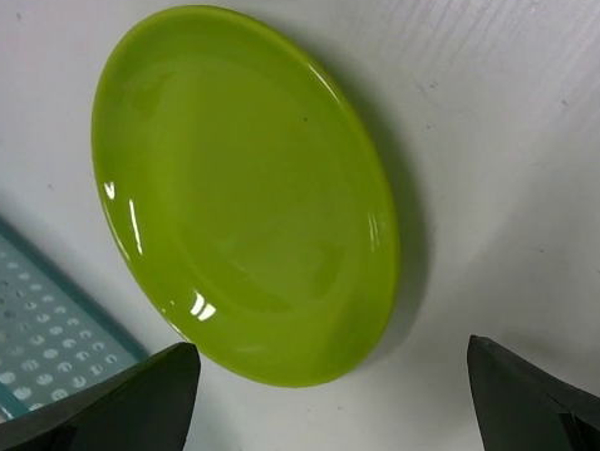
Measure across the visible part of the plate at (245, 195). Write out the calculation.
Physical size ≈ 14.7 cm
Opposite edges: (150, 16), (340, 375)
Size in pixels = √((340 - 150)² + (375 - 16)²) = 406 px
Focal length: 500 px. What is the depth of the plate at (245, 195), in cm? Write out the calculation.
Distance = focal length × physical size / size in pixels = 500 × 14.7 / 406 = 18.1 cm
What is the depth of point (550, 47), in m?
0.129
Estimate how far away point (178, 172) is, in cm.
21.1
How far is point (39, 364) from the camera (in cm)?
26.0
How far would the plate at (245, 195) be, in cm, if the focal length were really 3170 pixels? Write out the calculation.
Distance = focal length × physical size / size in pixels = 3170 × 14.7 / 406 = 114.8 cm
